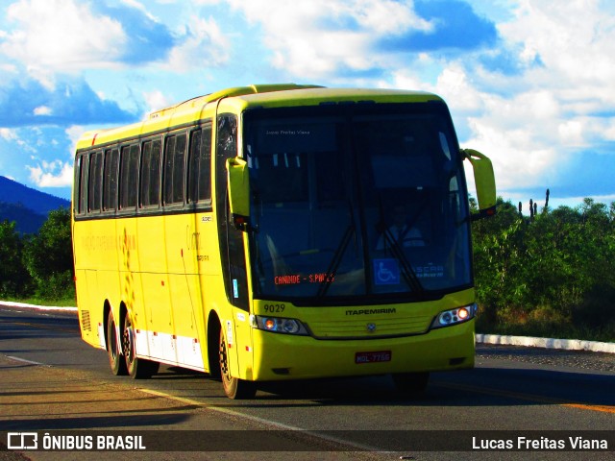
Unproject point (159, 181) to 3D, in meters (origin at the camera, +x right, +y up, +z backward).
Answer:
(-2.01, 0.67, -16.36)

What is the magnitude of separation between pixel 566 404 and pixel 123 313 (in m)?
8.60

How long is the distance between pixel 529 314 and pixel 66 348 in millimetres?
10450

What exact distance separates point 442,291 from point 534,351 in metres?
8.55

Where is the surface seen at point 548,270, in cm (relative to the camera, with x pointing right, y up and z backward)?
(567, -94, -2836)

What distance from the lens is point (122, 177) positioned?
18406mm

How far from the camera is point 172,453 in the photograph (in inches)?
403

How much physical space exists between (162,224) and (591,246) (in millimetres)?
14732

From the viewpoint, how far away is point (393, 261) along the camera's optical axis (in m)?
13.0

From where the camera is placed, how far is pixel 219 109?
1410 cm

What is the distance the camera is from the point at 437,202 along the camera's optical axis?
43.4 ft

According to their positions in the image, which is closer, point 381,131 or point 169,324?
point 381,131

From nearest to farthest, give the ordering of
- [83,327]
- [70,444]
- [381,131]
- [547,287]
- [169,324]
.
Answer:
[70,444], [381,131], [169,324], [83,327], [547,287]

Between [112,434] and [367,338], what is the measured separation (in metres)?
2.91

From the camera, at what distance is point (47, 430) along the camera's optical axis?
476 inches

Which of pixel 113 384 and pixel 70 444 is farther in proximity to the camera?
pixel 113 384

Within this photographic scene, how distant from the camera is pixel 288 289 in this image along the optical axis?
12789mm

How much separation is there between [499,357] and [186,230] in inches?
273

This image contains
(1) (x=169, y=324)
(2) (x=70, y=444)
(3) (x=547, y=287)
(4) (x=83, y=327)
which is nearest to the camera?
(2) (x=70, y=444)

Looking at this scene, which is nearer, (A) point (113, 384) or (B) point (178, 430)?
(B) point (178, 430)

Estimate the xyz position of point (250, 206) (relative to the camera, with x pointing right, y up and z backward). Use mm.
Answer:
(-616, 254, -12961)

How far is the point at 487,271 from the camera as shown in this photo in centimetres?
2953

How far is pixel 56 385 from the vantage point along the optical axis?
666 inches
